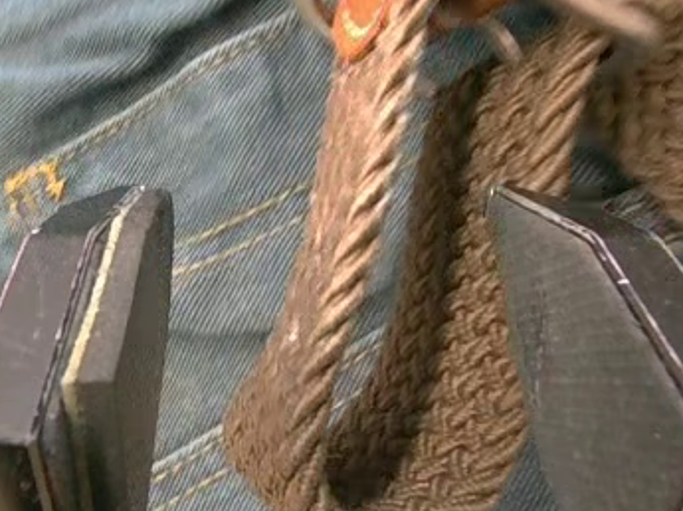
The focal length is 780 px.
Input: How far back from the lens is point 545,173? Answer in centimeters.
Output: It's 10.6 cm away.
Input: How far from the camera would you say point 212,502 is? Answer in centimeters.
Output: Point 212,502 sits about 17.5 cm away.
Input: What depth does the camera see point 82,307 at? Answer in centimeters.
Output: Somewhere near 6.8 cm.
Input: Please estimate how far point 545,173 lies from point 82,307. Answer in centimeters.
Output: 6.4 cm
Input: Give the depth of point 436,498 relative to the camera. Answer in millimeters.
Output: About 110 mm.
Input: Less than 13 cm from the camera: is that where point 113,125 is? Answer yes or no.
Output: no
